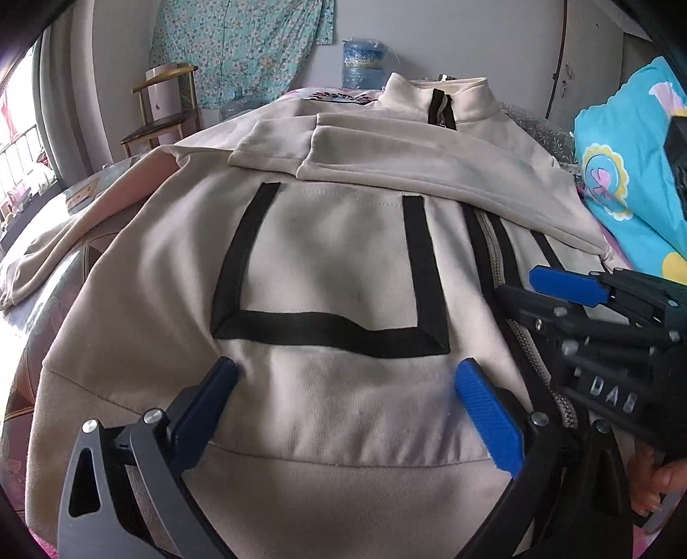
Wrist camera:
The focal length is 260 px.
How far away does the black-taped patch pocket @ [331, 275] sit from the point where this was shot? 12.5 cm
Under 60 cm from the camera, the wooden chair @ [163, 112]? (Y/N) N
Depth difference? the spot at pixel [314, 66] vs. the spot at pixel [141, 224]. 102.3 cm
